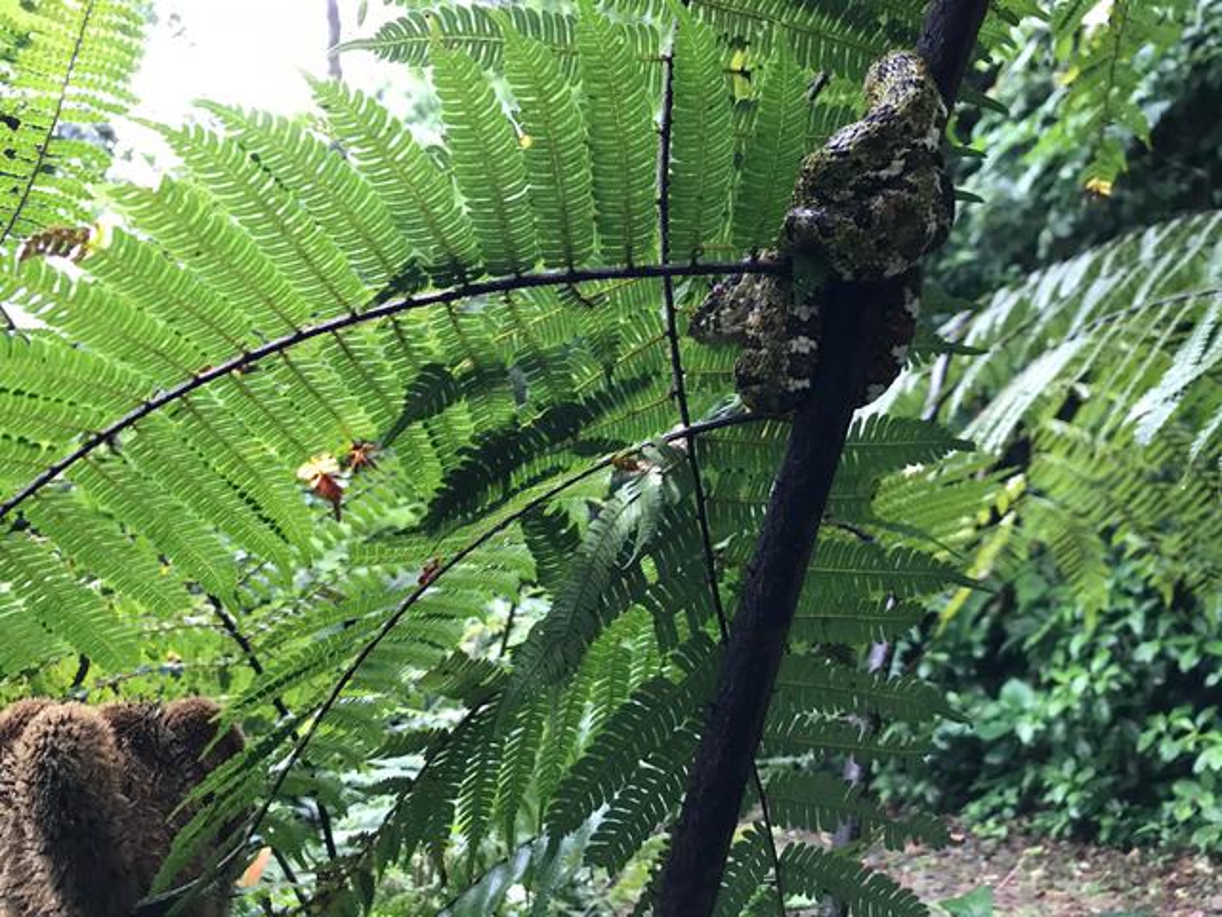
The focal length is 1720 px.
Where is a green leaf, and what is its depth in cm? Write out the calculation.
Pixel: (485, 163)
Opposite edges: (451, 52), (518, 272)
Span in the image = √((518 − 451)² + (272 − 52)²) = 230 px
Real span ≈ 8.7 cm
Depth = focal length × real span ÷ span in the image = 1720 × 8.7 ÷ 230 = 65.1 cm
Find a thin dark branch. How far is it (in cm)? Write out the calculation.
Pixel: (688, 417)
Opposite edges: (673, 27), (779, 914)
Span in the image = √((779 − 673)² + (914 − 27)²) = 893 px
Real span ≈ 36.8 cm
Depth = focal length × real span ÷ span in the image = 1720 × 36.8 ÷ 893 = 70.9 cm
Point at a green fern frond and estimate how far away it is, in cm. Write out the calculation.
Pixel: (841, 809)
Opposite edges: (766, 791), (948, 839)
Span in the image = √((948 − 766)² + (839 − 791)²) = 188 px
Real span ≈ 8.4 cm
Depth = focal length × real span ÷ span in the image = 1720 × 8.4 ÷ 188 = 76.9 cm
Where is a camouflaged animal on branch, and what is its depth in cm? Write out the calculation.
Pixel: (842, 239)
Opposite edges: (747, 404), (934, 86)
Span in the image = √((934 − 747)² + (404 − 86)²) = 369 px
Real span ≈ 13.5 cm
Depth = focal length × real span ÷ span in the image = 1720 × 13.5 ÷ 369 = 62.9 cm
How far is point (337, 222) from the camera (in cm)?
67.1
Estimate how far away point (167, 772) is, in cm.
83.9
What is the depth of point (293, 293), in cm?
69.3
